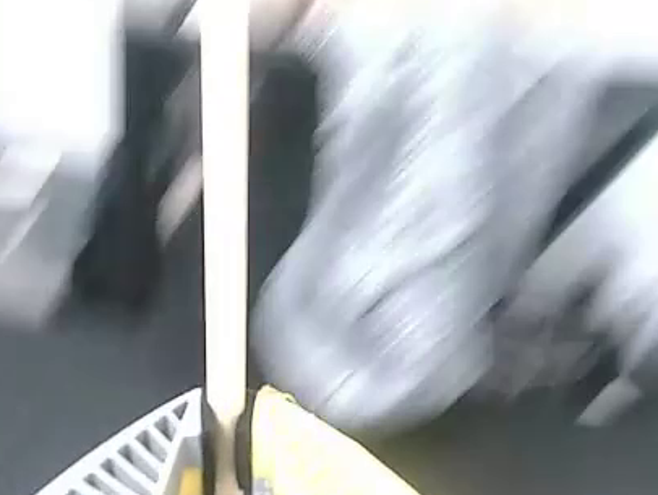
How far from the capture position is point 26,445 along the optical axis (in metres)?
0.45

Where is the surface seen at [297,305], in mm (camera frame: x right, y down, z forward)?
(-19, 35, 439)

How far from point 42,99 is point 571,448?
5.678 feet

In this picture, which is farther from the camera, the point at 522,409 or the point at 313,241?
the point at 522,409

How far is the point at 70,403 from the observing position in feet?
1.58

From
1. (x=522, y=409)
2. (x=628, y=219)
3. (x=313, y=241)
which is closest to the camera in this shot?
(x=313, y=241)

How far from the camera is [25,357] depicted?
51.0 centimetres

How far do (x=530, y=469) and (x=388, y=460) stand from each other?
0.10 metres

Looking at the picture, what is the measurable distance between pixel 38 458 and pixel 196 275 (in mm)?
200

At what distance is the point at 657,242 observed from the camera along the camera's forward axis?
151.3cm

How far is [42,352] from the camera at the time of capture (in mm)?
516

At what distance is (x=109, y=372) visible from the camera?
512 millimetres

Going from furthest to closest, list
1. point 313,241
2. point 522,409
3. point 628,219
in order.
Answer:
point 628,219 → point 522,409 → point 313,241

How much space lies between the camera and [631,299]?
5.083 ft

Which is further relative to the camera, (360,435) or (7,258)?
(7,258)

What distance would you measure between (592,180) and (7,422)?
0.47 m

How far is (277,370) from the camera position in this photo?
44.8cm

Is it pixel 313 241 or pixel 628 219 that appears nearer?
pixel 313 241

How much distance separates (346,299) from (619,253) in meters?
1.33

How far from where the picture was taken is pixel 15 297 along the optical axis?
59.88 inches

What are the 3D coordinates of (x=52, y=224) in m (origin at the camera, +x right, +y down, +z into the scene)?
(-0.686, -0.058, 1.781)

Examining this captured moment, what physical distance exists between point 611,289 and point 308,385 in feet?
4.27

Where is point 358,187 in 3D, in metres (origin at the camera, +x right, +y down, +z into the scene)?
(0.018, -0.036, 0.443)
